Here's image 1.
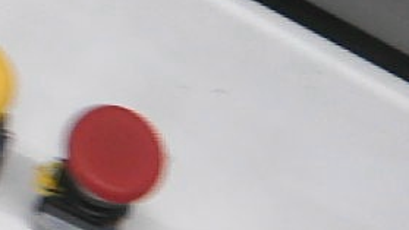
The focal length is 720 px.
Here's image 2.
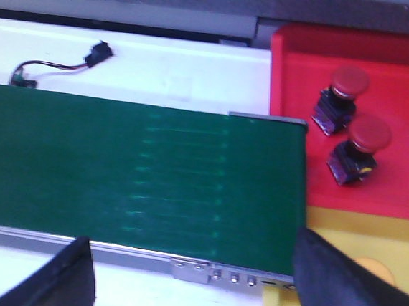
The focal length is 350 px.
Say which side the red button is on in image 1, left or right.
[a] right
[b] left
[b]
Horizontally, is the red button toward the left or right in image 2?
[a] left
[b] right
[b]
